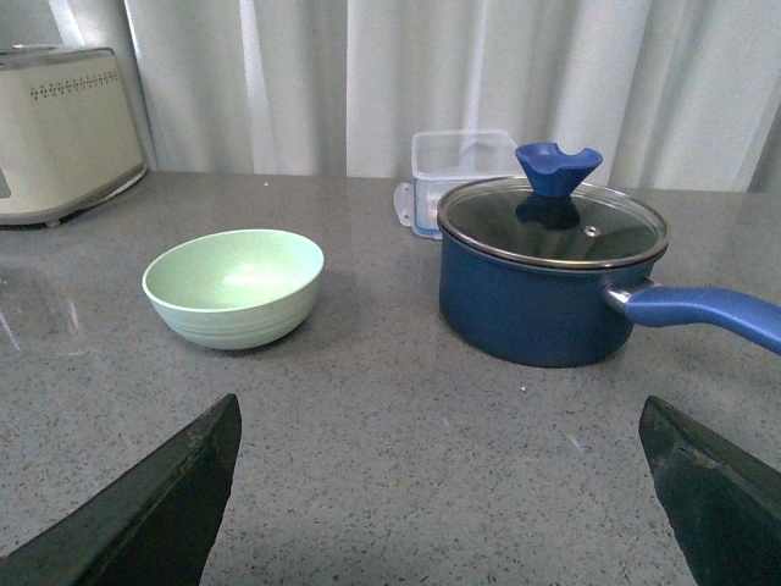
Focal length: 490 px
Relative to the TCP, is the dark navy pot @ (550, 272) off to the right? -> Yes
How far does the arm still need to advance before the fingertips are even with the dark navy pot @ (550, 272)? Give it in cm. -> Approximately 19.6 cm
